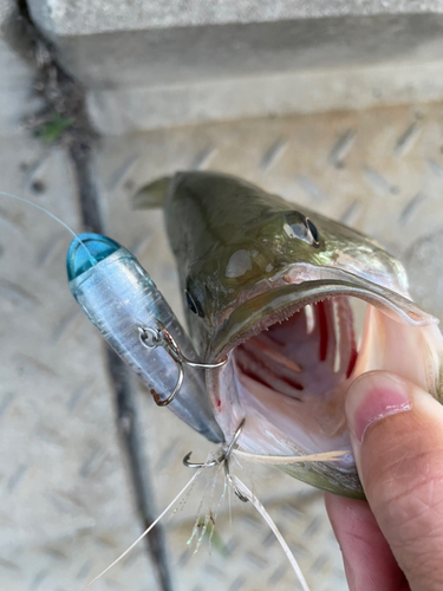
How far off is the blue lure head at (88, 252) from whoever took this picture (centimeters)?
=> Close to 17.0 cm.
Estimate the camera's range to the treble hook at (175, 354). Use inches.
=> Around 6.5 in.
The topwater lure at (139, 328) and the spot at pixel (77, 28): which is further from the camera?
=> The spot at pixel (77, 28) is more distant.
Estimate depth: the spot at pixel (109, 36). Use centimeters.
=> I'd say 23.0 cm.
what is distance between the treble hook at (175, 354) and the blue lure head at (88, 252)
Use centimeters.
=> 3.6 cm
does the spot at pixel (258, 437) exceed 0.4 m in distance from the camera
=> No.
